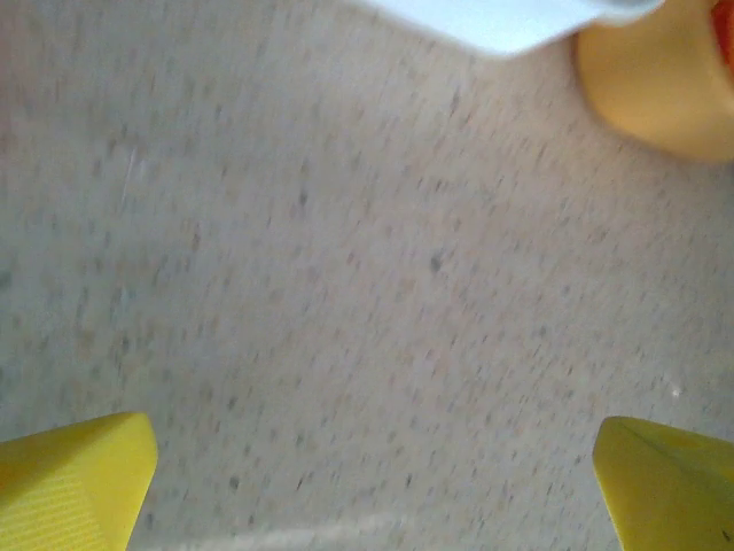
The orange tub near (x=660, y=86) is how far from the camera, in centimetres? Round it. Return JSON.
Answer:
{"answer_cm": 19}
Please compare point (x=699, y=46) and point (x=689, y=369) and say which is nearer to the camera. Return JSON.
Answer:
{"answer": "point (x=699, y=46)"}
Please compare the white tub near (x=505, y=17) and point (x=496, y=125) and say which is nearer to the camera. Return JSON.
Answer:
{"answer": "white tub near (x=505, y=17)"}
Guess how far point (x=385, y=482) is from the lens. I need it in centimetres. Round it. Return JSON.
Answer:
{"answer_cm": 18}
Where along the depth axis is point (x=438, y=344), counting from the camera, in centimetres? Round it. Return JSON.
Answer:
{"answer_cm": 19}
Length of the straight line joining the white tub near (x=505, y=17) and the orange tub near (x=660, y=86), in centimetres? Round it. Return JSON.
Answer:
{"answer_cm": 8}
